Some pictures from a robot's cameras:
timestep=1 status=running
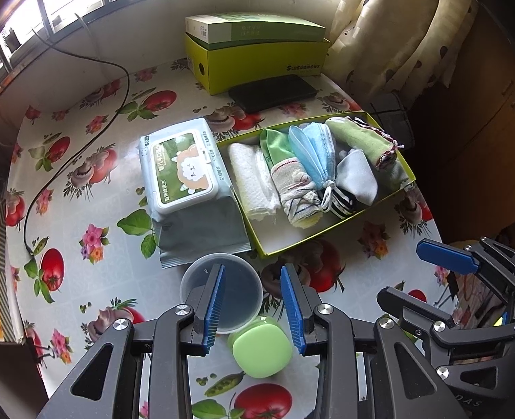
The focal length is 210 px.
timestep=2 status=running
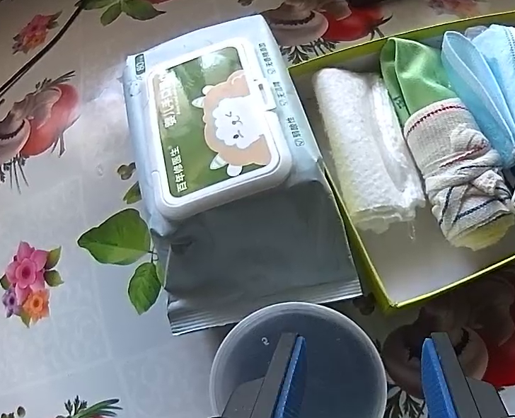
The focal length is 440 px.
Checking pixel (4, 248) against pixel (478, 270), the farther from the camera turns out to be pixel (4, 248).
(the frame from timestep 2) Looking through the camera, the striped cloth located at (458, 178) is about 19.7 centimetres away.
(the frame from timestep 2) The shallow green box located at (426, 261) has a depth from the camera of 21.9 centimetres.
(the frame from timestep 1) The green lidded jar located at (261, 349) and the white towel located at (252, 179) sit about 17.7 centimetres from each other.
